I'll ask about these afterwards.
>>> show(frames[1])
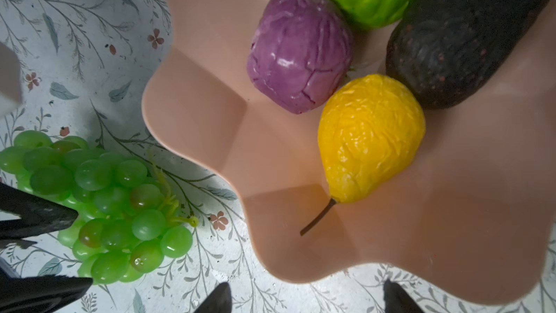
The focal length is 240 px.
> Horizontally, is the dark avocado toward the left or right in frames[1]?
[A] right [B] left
A
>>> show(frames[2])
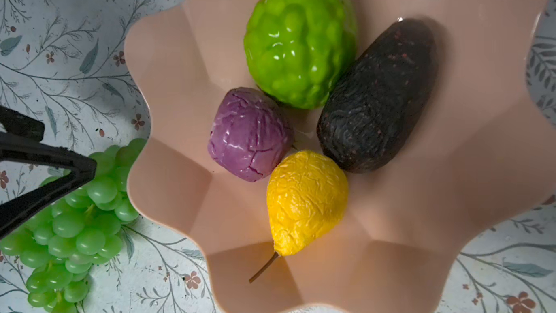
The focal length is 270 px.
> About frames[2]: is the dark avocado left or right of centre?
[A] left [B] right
B
